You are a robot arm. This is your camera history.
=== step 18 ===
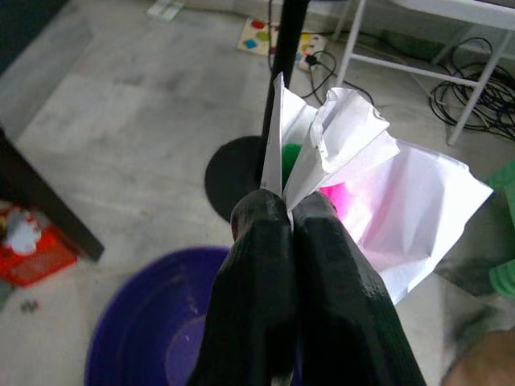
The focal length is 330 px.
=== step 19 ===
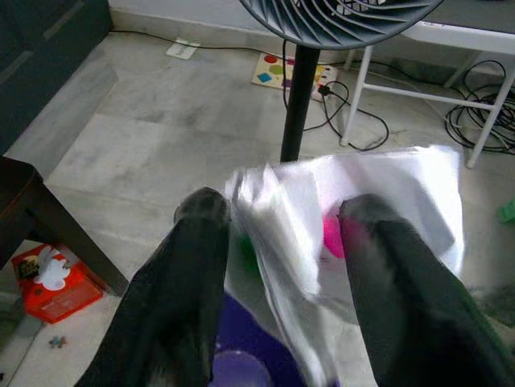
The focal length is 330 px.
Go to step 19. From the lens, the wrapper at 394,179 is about 97mm away.
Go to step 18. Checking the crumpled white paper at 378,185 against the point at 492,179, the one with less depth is the crumpled white paper at 378,185.
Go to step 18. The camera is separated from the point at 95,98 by 911mm.
